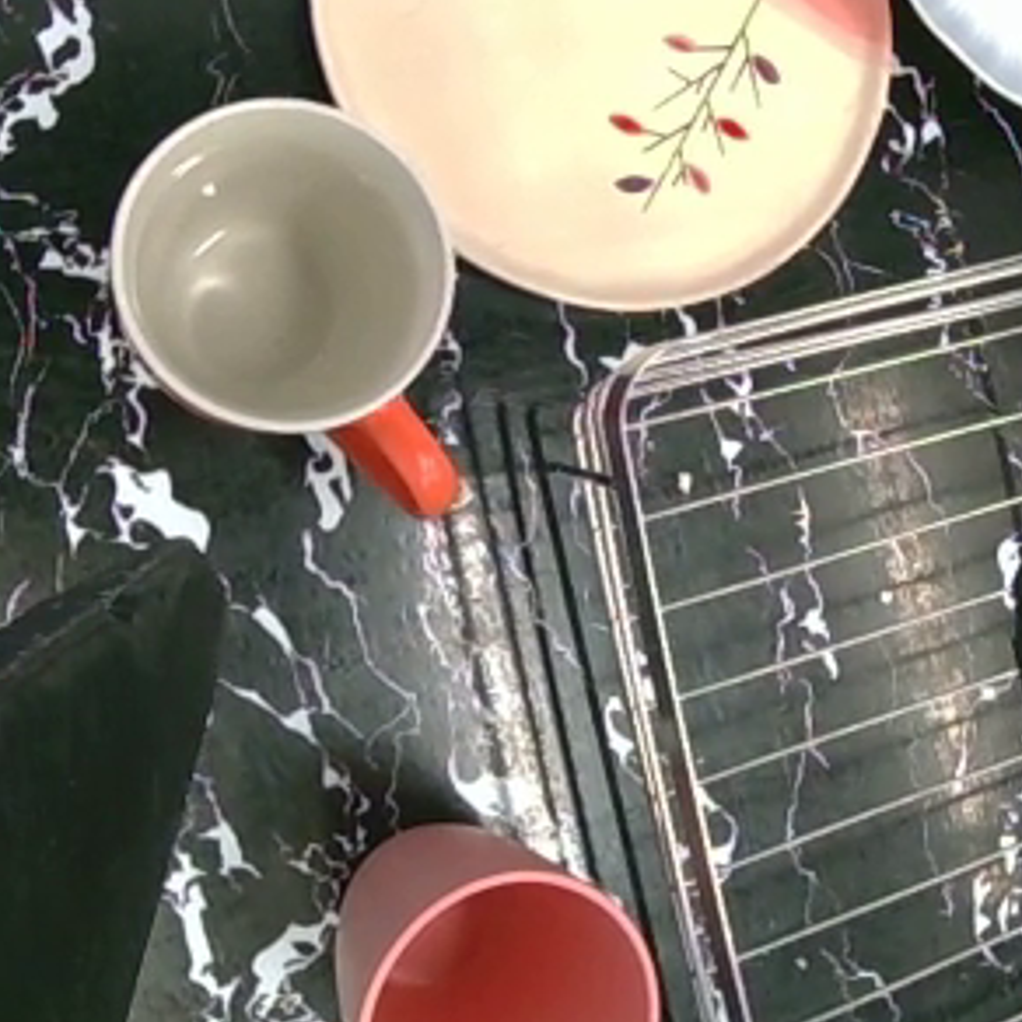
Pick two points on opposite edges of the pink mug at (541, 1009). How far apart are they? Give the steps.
Actual size ≈ 8.0 cm
Edges: (344, 1009), (659, 1009)
Apparent size = 659 - 344 = 315 px
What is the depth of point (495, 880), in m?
0.340
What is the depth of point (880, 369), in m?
0.507
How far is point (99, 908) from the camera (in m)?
0.114
